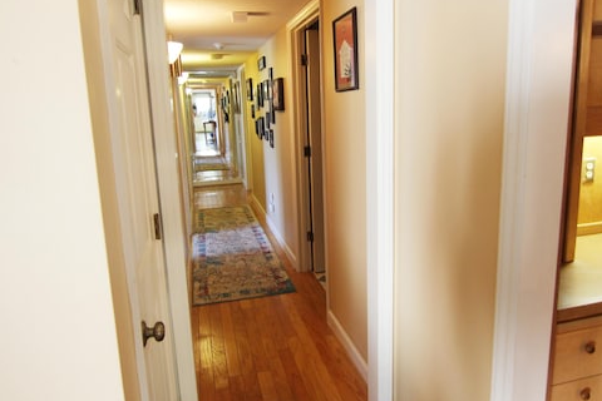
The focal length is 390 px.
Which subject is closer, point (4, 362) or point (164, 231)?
point (4, 362)

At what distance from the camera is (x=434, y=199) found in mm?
1413

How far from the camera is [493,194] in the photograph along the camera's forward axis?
3.64 ft

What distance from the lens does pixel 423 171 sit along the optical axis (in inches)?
57.5

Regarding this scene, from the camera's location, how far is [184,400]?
1605mm

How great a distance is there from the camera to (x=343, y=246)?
8.04 feet

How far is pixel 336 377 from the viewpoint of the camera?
89.9 inches

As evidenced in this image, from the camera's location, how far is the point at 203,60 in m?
5.67

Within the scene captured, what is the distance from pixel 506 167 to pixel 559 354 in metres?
0.62

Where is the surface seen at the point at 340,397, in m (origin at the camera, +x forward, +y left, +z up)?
(2.13, -0.21, -1.03)

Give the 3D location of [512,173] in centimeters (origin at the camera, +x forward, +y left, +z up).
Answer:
(102, -54, 7)

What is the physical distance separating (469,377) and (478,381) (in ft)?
0.15

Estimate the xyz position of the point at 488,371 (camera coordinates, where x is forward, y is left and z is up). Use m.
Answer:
(1.21, -0.56, -0.51)

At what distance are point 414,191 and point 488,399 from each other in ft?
2.36

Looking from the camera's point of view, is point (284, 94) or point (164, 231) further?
point (284, 94)

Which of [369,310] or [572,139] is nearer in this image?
[572,139]

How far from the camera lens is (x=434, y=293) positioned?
58.0 inches

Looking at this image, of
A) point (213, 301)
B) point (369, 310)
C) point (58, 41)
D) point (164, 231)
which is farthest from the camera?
point (213, 301)

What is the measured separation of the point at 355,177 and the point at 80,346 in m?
1.63

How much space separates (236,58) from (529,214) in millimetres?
5239

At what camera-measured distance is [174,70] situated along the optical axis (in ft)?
10.3

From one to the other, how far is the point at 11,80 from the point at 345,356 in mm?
2332

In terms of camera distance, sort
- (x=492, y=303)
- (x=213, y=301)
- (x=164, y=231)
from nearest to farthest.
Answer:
(x=492, y=303) → (x=164, y=231) → (x=213, y=301)
